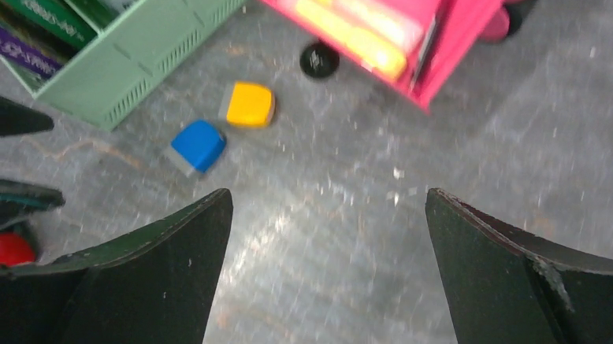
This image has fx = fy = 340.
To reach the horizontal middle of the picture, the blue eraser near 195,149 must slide right.
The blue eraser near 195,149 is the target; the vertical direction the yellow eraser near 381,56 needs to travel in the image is down.
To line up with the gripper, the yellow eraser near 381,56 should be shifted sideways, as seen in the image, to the left.
